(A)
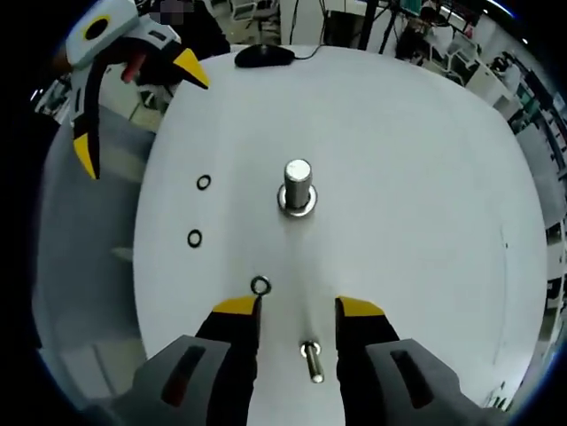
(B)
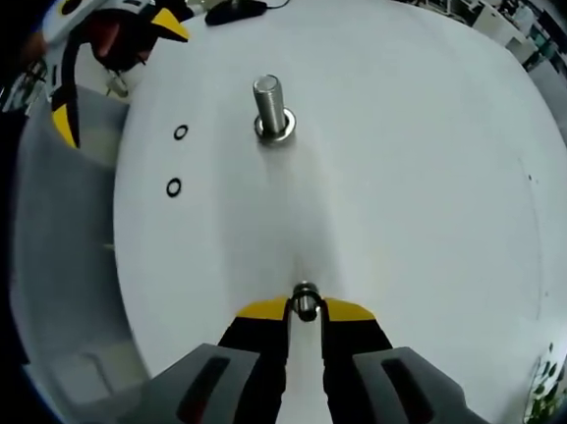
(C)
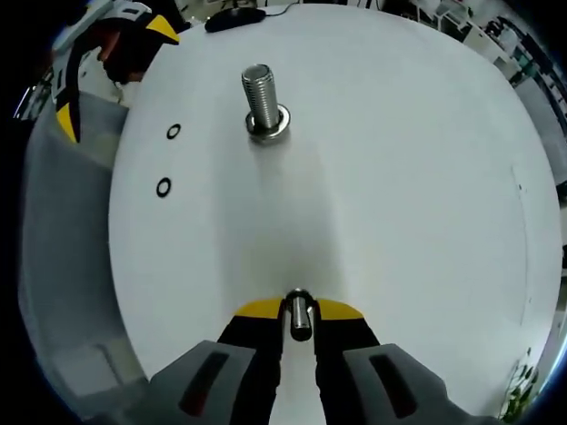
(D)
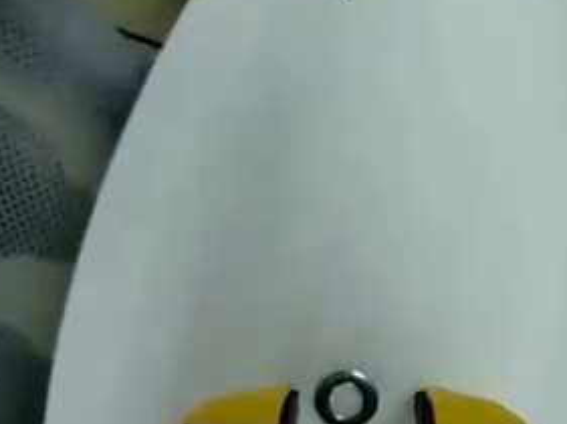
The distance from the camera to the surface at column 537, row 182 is 13 centimetres.
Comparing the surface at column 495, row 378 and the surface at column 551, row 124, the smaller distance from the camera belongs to the surface at column 495, row 378.
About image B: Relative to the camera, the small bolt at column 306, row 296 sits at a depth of 12 centimetres.
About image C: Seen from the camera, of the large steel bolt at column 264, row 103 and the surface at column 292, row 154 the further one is the surface at column 292, row 154.
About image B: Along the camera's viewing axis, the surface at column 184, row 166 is 18 centimetres out.
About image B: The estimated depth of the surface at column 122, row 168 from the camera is 20 centimetres.
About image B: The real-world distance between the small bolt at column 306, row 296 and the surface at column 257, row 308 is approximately 4 centimetres.
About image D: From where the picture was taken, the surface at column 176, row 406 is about 13 centimetres away.
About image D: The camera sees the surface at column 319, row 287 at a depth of 14 centimetres.
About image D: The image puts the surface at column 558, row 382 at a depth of 11 centimetres.
